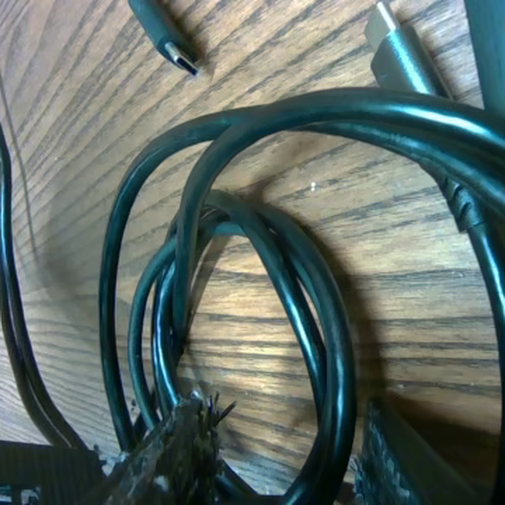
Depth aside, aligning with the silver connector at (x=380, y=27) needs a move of 1.7 centimetres right and 7.4 centimetres up.
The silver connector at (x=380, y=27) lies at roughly 8.7 centimetres from the camera.
